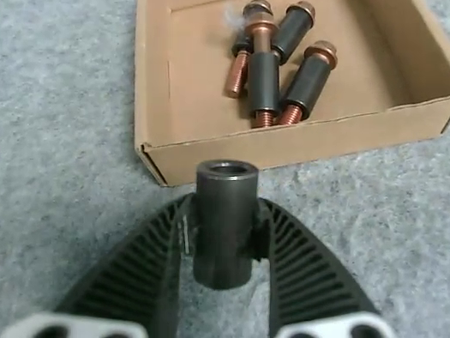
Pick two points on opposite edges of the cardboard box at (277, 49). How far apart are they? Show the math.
Actual size ~ 16.1 cm
Opposite edges: (135, 76), (436, 21)
Size in the image = sqrt((436 - 135)**2 + (76 - 21)**2) = 306 px
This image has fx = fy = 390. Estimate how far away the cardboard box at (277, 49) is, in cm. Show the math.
Distance from the camera = focal length * actual size / size in the image = 390 * 16.1 / 306 = 20.5 cm
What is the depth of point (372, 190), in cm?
19.4
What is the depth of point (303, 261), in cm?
9.6
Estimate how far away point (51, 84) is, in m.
0.269
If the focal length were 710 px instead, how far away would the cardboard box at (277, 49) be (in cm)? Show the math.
Distance from the camera = focal length * actual size / size in the image = 710 * 16.1 / 306 = 37.4 cm
